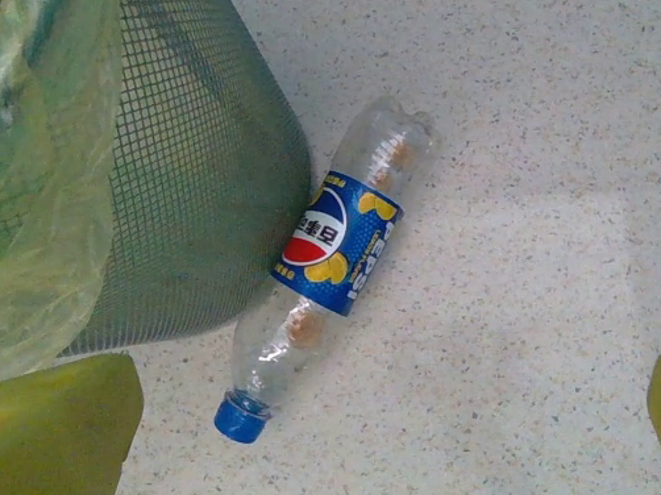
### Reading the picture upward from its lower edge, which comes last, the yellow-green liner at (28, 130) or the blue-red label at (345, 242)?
the yellow-green liner

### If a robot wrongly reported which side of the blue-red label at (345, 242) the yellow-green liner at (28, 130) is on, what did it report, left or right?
right

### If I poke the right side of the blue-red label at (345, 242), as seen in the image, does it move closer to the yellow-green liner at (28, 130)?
yes

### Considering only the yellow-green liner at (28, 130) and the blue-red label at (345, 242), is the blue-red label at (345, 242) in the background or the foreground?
the background

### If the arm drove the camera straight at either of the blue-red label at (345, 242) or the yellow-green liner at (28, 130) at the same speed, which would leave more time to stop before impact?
the blue-red label

